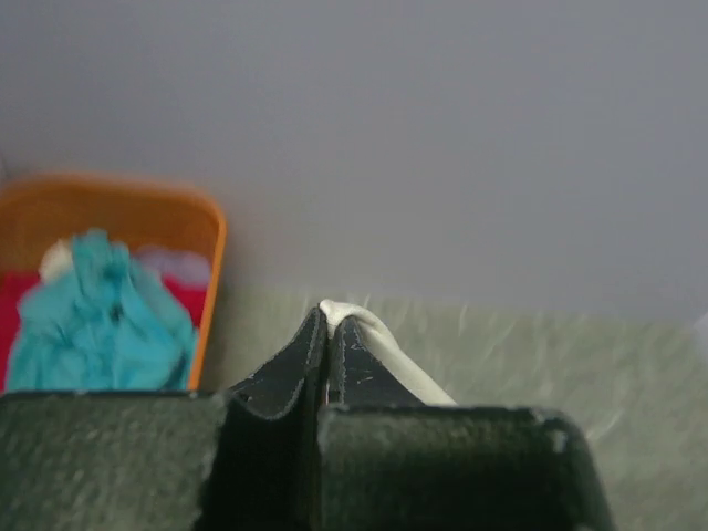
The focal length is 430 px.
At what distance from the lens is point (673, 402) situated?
79.9 cm

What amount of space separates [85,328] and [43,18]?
12.99 inches

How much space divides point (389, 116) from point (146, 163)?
314 millimetres

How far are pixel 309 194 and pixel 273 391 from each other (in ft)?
1.750

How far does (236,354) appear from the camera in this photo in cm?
67.2

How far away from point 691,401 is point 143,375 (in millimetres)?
947

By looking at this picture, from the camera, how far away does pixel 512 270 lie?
2.375ft

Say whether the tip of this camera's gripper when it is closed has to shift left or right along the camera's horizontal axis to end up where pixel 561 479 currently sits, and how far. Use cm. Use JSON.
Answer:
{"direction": "right", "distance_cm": 2.1}

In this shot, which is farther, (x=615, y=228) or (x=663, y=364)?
(x=663, y=364)

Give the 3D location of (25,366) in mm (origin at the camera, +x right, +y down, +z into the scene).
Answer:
(-362, 109, 475)

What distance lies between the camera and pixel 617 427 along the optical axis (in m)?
0.733

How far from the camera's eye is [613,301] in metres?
0.799

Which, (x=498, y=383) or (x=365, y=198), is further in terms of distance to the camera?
(x=498, y=383)

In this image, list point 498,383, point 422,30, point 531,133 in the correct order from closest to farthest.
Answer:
1. point 422,30
2. point 531,133
3. point 498,383

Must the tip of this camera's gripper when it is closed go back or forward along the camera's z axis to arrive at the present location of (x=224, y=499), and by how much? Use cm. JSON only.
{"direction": "back", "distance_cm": 11.0}

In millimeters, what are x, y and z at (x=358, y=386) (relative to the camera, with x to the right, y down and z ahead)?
(1, 23, 83)

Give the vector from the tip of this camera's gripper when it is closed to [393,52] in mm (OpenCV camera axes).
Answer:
(51, -254, 322)

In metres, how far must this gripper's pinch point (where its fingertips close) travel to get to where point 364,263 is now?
0.546

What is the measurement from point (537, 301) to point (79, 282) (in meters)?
0.730

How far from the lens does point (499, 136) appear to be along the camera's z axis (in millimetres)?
549

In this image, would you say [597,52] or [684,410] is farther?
[684,410]

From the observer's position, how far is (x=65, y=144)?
0.528 meters

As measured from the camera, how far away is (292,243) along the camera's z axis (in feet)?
2.160

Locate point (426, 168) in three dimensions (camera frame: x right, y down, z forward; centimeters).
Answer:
(9.9, -13.3, 57.8)

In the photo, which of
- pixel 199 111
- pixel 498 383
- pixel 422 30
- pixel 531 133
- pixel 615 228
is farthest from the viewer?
pixel 498 383

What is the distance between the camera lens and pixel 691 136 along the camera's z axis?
56.4 centimetres

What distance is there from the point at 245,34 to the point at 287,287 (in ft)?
1.274
